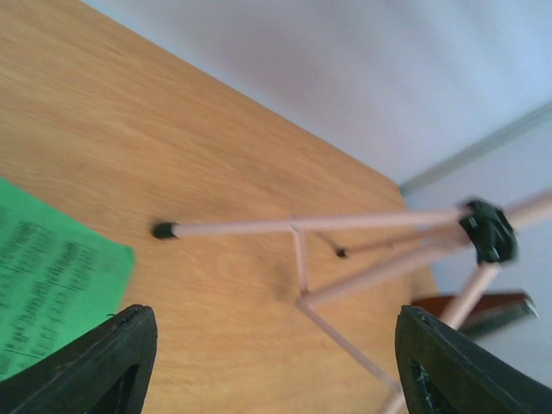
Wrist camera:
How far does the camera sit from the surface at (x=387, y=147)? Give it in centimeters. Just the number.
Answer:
85.7
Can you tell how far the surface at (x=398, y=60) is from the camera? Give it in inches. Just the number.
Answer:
25.0
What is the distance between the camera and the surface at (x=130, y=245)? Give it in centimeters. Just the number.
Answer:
34.8
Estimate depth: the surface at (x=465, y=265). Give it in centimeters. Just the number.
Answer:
83.7
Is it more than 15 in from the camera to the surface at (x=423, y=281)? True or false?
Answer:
True.
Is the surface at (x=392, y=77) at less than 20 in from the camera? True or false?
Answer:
False.
